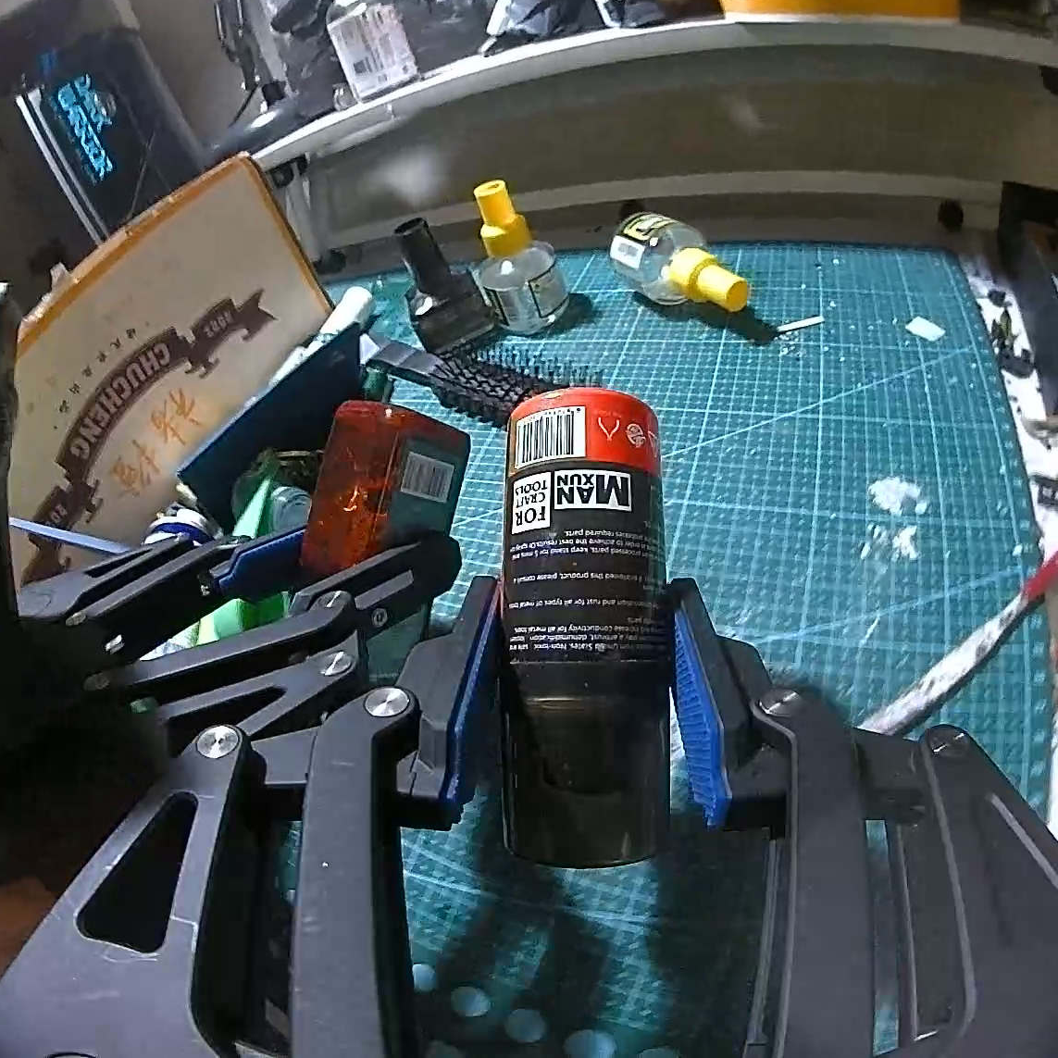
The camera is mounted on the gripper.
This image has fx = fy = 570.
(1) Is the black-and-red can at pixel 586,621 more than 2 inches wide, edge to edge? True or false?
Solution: false
